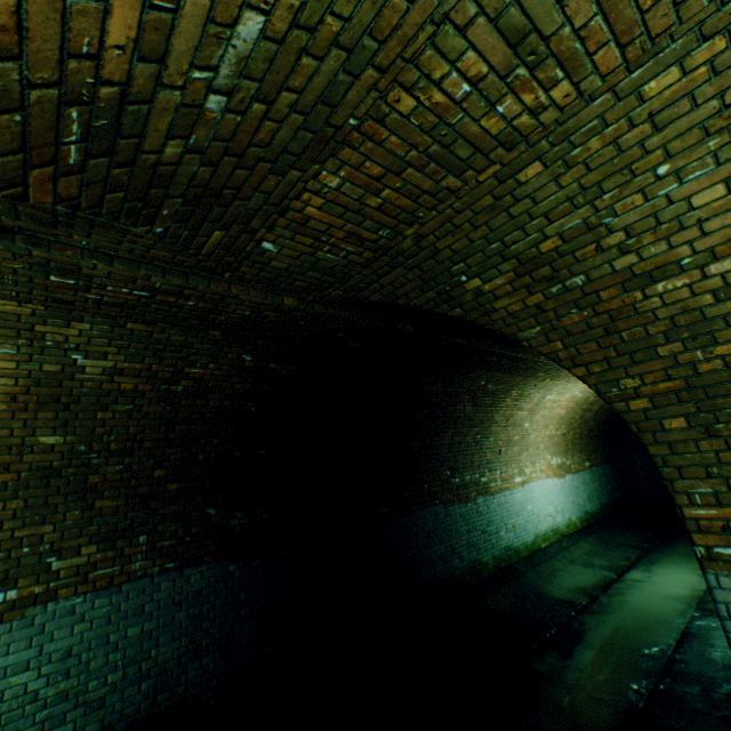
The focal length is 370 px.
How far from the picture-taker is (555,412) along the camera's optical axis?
434 inches

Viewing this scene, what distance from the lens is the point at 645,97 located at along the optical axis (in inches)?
68.4

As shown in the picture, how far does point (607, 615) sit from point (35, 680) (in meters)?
8.84

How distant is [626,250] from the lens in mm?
2381

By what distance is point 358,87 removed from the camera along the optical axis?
5.08ft

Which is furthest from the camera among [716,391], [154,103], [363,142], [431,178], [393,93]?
[716,391]

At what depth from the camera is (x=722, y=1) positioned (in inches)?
55.7

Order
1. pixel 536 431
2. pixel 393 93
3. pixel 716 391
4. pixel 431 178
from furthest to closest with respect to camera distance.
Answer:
pixel 536 431, pixel 716 391, pixel 431 178, pixel 393 93

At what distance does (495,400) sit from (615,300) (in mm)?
6122

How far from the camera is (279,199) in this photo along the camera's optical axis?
2129 millimetres

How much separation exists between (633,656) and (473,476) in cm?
383

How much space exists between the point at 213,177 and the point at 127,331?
2.31 meters

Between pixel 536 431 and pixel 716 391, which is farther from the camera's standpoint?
pixel 536 431

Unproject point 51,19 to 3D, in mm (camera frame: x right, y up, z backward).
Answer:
(-715, 787, -833)

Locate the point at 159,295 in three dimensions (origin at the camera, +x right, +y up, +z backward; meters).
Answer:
(-1.59, 0.54, -2.82)

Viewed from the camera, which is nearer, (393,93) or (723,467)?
(393,93)

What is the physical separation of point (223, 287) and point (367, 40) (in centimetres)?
199

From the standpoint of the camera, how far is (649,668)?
5336mm

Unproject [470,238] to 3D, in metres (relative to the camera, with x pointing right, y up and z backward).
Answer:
(0.75, 0.91, -2.61)

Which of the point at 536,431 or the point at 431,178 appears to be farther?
the point at 536,431

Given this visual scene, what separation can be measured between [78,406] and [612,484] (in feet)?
55.2

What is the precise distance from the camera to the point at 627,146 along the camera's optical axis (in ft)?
6.36

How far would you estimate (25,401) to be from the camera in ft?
11.3
